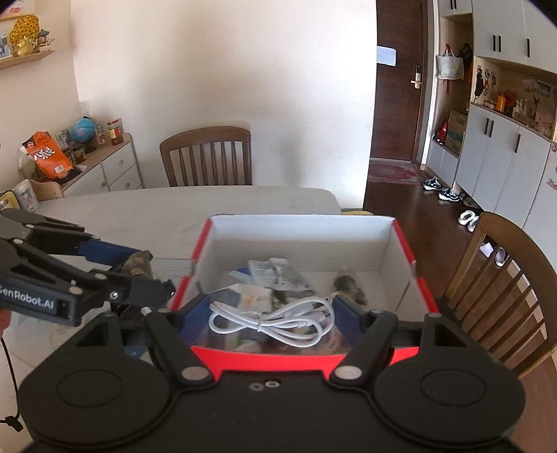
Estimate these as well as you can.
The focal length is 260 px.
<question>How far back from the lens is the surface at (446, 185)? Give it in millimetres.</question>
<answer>2160 mm, roughly.</answer>
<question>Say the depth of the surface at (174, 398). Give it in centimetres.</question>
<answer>Somewhere near 4.6 cm.</answer>
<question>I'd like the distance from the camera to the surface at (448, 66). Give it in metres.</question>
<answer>About 1.731 m from the camera.</answer>
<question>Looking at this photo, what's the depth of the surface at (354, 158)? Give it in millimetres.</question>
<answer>Somewhere near 1249 mm.</answer>
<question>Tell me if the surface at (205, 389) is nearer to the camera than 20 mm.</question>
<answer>no</answer>
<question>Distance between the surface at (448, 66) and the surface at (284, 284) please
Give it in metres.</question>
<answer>2.880 m</answer>
